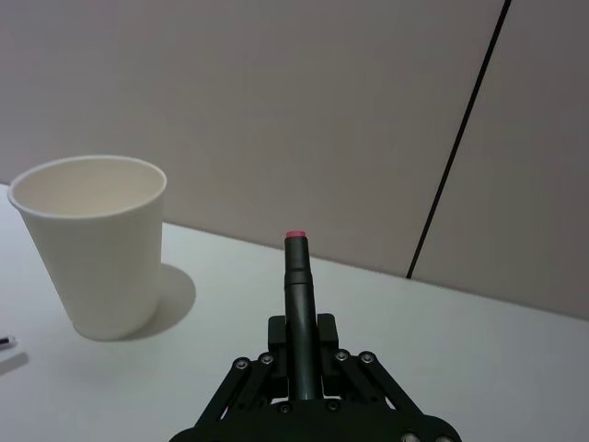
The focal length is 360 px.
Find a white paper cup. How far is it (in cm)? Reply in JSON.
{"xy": [111, 295], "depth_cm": 24.0}
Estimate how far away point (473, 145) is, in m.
0.30
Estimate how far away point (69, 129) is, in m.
0.38
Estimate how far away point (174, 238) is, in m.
0.38
